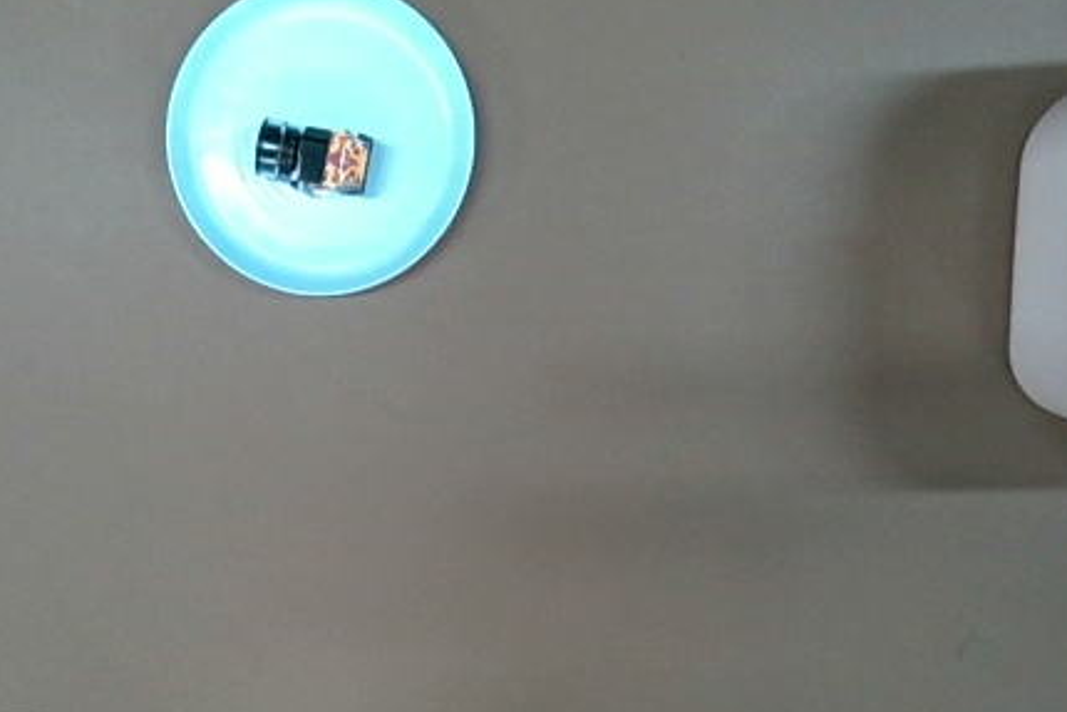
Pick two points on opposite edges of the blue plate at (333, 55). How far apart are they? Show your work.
Real span ≈ 18.5 cm
Opposite edges: (167, 136), (475, 136)
Span in pixels = 475 - 167 = 308 px
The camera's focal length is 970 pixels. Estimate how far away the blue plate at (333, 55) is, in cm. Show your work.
Depth = focal length × real span / span in pixels = 970 × 18.5 / 308 = 58.3 cm
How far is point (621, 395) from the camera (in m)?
0.61
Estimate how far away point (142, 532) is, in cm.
63.9
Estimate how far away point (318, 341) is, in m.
0.61
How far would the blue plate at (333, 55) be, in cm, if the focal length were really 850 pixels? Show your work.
Depth = focal length × real span / span in pixels = 850 × 18.5 / 308 = 51.1 cm
